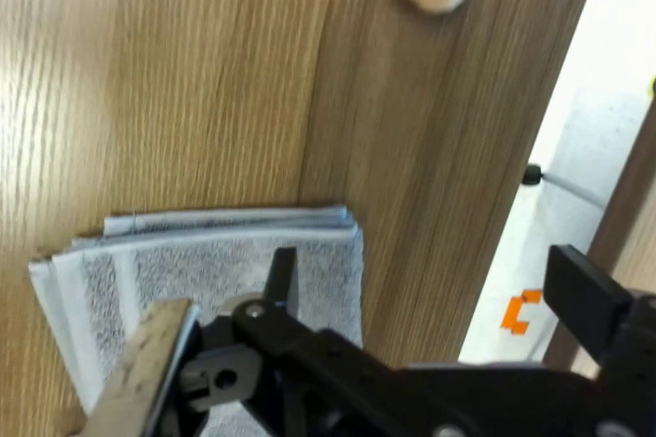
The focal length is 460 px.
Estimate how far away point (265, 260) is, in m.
0.28
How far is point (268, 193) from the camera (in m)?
0.28
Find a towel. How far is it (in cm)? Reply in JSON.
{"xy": [197, 261], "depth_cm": 26.8}
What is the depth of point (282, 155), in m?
0.27
